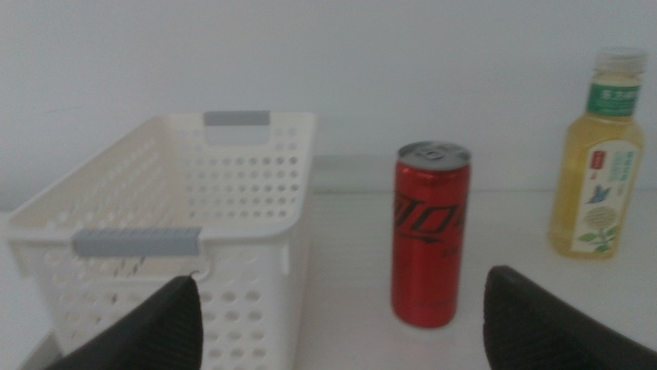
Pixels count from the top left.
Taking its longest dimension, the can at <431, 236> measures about 15.0 centimetres.
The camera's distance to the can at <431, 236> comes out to 34.1 centimetres.
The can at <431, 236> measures 5.2 centimetres across.
